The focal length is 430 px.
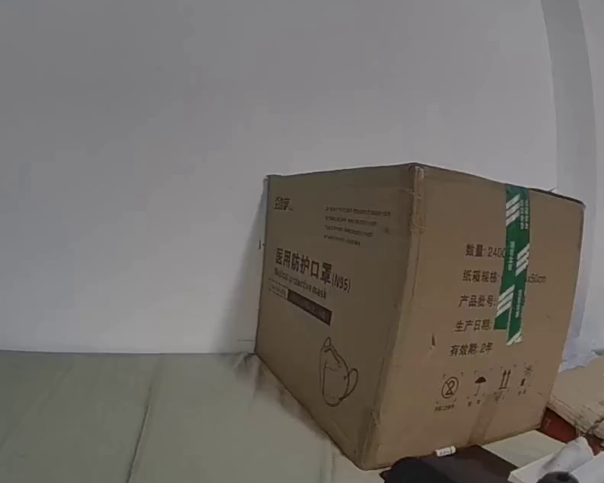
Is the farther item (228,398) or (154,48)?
(154,48)

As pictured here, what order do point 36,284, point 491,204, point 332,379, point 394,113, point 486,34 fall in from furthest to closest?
point 486,34 → point 394,113 → point 36,284 → point 332,379 → point 491,204

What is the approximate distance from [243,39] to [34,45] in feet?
1.848

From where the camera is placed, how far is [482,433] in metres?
0.796

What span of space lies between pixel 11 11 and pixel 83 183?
51.6 centimetres

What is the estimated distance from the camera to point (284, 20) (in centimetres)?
116.3

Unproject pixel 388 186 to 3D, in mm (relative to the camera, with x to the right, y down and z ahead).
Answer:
(143, -87, 709)

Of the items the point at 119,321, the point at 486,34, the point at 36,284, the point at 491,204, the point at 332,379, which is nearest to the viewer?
the point at 491,204

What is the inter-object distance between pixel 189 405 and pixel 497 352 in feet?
1.997

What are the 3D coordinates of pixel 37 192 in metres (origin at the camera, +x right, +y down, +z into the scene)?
(-0.641, -0.132, 0.918)

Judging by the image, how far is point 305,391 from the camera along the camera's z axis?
2.995 ft

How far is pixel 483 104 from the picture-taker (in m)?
1.476

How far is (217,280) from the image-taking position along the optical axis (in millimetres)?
1155

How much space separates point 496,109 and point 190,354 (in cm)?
135.1

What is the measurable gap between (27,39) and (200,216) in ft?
2.173

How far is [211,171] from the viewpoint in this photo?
3.667 ft

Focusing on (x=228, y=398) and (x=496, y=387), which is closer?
(x=496, y=387)

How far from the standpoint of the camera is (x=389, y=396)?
67.8 cm

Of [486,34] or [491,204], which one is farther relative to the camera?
[486,34]

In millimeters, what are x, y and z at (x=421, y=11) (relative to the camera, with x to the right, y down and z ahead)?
(460, -755, 1350)

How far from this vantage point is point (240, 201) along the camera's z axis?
3.815 feet

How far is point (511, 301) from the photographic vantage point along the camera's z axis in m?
0.770

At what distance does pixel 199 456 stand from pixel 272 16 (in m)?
1.117
